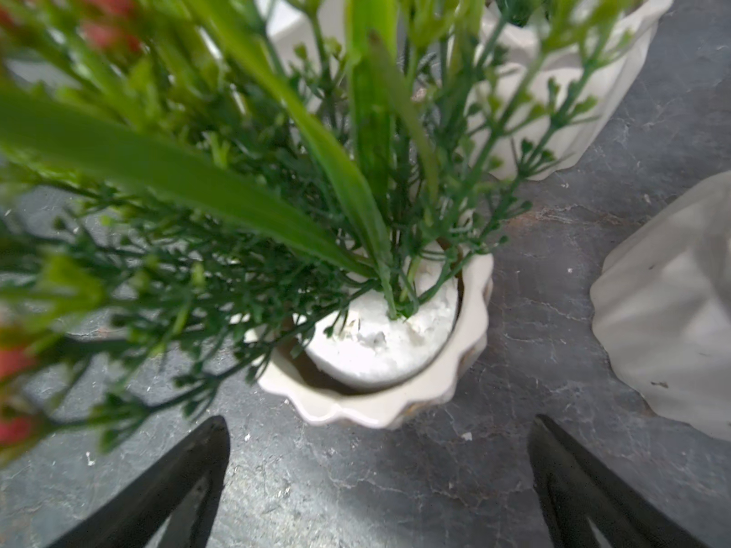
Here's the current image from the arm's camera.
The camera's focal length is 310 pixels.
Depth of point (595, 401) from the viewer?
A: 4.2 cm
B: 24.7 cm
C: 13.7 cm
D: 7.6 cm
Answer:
C: 13.7 cm
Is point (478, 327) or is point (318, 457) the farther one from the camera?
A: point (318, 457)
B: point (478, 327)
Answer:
A: point (318, 457)
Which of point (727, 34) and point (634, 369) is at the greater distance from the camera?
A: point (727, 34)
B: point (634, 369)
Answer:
A: point (727, 34)
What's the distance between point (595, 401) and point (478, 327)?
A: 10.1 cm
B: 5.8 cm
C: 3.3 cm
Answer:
A: 10.1 cm
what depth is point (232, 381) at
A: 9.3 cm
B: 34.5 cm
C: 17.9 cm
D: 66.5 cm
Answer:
C: 17.9 cm
